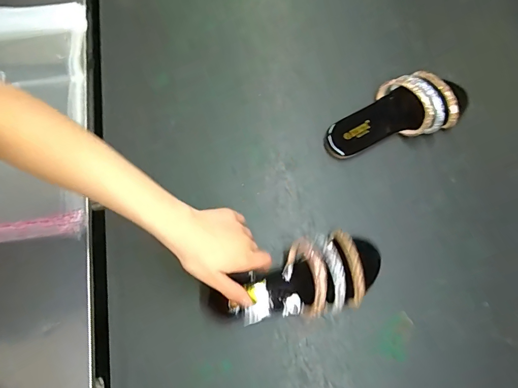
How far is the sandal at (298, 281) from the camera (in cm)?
49.3
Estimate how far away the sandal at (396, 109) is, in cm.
56.8
